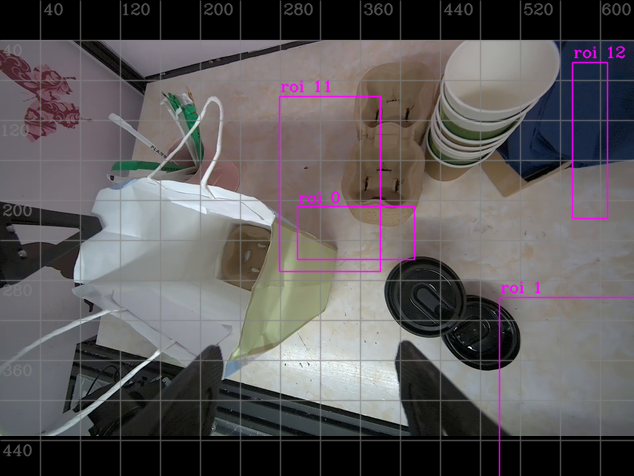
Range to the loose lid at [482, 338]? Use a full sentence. In this image, the depth of the loose lid at [482, 338] is roughly 31.8 centimetres.
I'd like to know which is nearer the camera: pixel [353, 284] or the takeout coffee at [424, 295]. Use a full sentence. Between pixel [353, 284] and the takeout coffee at [424, 295], the one closer to the camera is the takeout coffee at [424, 295].
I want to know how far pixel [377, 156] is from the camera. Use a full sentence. The z-distance from the camera to pixel [377, 156] is 33.1 centimetres.
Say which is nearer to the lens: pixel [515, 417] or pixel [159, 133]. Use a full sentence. Depth-wise, of pixel [515, 417] and pixel [159, 133], the nearer is pixel [515, 417].
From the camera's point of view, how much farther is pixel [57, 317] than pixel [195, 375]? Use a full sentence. Subtracting the depth of pixel [195, 375] from that of pixel [57, 317] gives 47.4 centimetres.
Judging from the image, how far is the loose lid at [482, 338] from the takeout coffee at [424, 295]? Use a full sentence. Going straight from the loose lid at [482, 338] to the takeout coffee at [424, 295] covers 14.8 centimetres.
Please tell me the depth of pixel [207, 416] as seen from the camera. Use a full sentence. The estimated depth of pixel [207, 416] from the camera is 8.3 centimetres.
